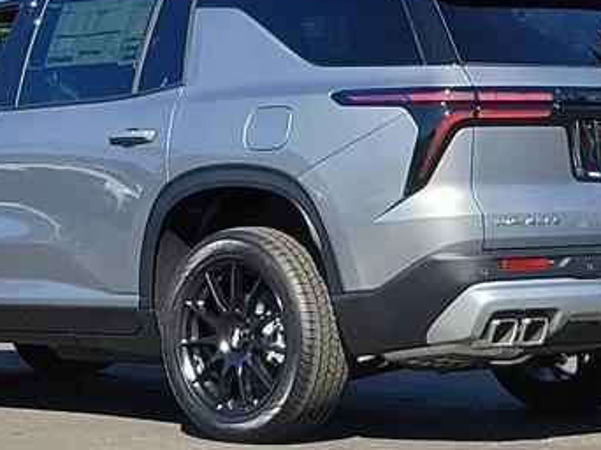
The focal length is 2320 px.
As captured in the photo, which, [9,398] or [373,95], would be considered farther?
[9,398]

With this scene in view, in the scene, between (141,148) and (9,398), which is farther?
(9,398)

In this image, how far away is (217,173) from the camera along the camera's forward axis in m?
8.58

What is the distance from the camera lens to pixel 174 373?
28.9 feet

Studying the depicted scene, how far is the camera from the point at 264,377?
8594 millimetres

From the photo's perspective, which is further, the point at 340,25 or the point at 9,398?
the point at 9,398

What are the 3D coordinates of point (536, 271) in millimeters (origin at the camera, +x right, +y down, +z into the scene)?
(827, 163, 8182)

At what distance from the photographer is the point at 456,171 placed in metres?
8.09

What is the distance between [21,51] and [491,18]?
2129mm

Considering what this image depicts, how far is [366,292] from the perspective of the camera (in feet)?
27.0

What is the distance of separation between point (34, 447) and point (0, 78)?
1.72 m

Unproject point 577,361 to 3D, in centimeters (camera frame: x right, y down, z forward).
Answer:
(117, 58, 991)

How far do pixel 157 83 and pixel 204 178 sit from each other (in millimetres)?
545

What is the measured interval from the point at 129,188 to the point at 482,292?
1577 mm

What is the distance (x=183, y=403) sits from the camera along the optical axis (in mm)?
8781

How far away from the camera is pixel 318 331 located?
8355 mm

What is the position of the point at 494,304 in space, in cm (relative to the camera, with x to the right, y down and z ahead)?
(67, 28, 806)

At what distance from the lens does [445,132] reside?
8.06m

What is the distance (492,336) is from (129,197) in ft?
5.26

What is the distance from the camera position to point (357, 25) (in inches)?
334

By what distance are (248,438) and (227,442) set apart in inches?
4.6
